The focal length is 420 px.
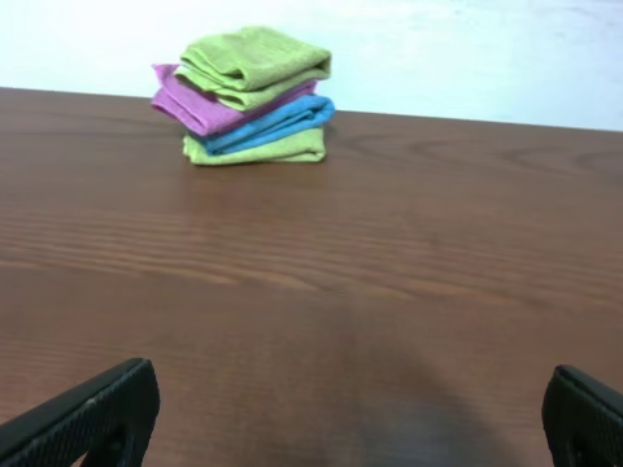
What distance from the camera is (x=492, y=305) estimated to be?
311 millimetres

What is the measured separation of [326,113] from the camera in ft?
1.597

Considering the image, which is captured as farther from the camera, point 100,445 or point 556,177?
point 556,177

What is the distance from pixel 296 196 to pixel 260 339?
0.175 metres

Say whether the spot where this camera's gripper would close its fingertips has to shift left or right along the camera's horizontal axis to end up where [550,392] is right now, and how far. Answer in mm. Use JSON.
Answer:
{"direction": "right", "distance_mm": 46}

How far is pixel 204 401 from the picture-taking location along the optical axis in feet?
0.844

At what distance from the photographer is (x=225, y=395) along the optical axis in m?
0.260

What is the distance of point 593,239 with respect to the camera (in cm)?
37.1

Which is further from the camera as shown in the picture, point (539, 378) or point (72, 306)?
point (72, 306)

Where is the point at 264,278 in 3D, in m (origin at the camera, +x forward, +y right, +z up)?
(0.337, -0.036, -0.035)

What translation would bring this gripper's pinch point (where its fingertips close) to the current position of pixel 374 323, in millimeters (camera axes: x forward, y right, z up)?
(205, 38, -31)

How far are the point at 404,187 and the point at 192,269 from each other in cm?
22.8

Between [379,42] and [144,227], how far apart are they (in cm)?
40.0

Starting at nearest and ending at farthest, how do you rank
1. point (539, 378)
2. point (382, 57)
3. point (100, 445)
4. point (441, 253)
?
point (100, 445) < point (539, 378) < point (441, 253) < point (382, 57)

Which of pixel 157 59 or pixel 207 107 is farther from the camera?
pixel 157 59

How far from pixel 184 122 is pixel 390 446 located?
34.6 cm

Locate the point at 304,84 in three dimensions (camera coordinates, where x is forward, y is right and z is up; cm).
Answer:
(48.1, -0.7, 16.9)

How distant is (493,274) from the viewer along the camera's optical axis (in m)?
0.337

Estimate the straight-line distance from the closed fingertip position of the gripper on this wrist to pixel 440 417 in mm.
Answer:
182

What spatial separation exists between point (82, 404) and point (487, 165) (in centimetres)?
48.3

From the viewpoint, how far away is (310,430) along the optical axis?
24.1 cm

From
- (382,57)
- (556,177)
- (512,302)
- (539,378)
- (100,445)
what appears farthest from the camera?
(382,57)

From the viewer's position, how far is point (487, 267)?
1.125 feet

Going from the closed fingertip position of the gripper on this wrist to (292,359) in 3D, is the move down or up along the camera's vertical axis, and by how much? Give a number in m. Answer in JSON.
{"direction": "down", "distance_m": 0.049}

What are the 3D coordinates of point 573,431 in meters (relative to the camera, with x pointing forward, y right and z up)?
(0.079, 0.052, -0.040)

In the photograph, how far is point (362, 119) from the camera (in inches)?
22.62

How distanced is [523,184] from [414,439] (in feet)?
1.062
